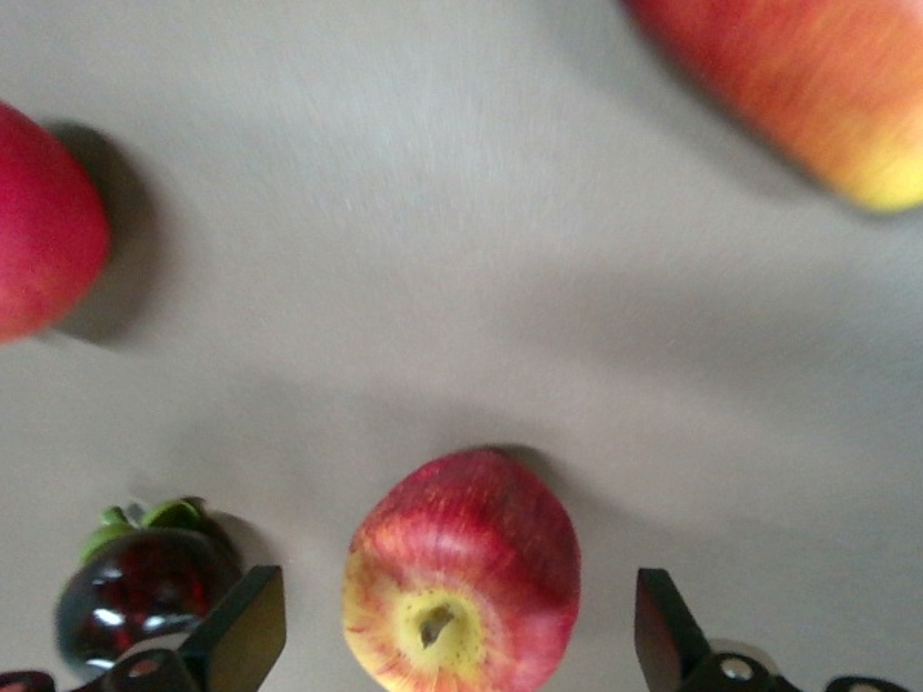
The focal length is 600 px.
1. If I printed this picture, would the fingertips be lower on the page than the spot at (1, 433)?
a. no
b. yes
b. yes
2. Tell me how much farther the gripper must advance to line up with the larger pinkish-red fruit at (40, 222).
2.1 cm
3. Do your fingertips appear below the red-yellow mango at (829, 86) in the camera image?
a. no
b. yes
b. yes
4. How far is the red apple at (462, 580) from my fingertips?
1.7 cm
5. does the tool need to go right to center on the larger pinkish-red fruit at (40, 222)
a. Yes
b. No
b. No
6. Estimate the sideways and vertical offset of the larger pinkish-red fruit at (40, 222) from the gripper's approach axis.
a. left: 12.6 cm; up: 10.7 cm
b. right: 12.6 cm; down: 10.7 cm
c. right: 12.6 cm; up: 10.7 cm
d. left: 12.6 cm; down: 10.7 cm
a. left: 12.6 cm; up: 10.7 cm
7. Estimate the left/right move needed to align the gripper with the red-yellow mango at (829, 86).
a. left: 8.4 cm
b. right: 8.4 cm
b. right: 8.4 cm
